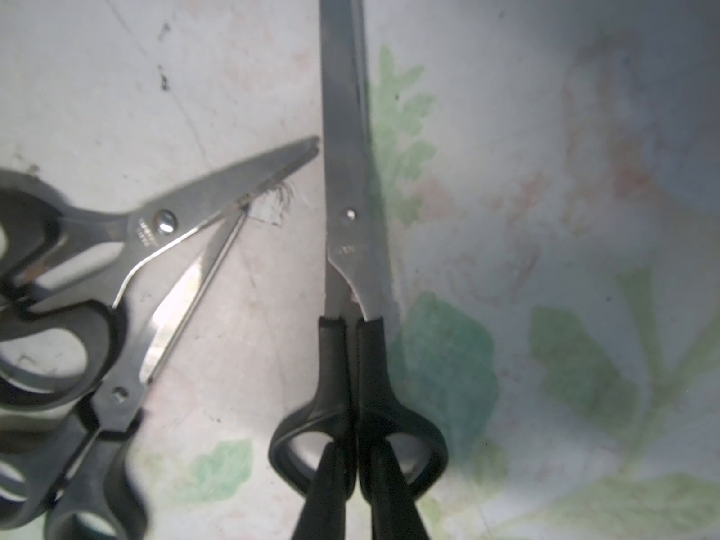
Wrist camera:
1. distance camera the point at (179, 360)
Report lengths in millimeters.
Around 89 mm
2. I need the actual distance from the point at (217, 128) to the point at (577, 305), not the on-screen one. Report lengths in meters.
Around 0.101 m
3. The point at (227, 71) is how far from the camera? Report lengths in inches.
Around 2.7 in
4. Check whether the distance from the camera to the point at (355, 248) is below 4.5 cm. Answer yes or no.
No
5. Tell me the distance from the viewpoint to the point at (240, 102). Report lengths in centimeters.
Around 7.1 cm
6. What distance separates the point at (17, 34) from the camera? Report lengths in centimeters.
Around 6.8 cm
